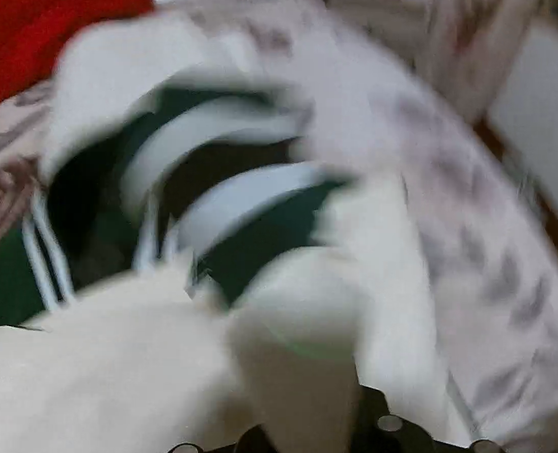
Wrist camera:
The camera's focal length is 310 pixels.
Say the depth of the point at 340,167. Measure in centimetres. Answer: 44.7 cm
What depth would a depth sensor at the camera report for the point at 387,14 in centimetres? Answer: 111.6 cm
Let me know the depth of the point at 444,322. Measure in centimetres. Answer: 29.9 cm
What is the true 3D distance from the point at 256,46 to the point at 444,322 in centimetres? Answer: 76.5 cm
